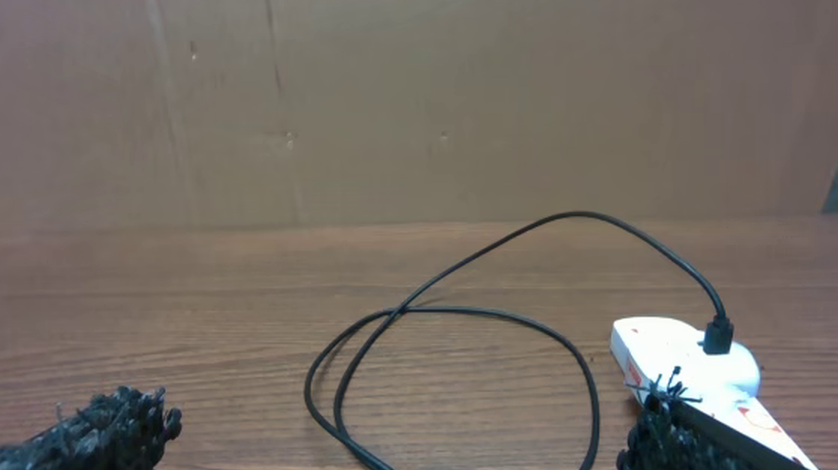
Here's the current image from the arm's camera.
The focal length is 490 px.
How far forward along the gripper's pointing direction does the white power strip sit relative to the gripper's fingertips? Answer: about 19.1 cm
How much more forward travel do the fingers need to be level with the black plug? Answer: about 16.6 cm
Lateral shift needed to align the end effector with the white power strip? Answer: right: 16.5 cm
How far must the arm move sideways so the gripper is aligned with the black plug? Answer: right: 18.6 cm
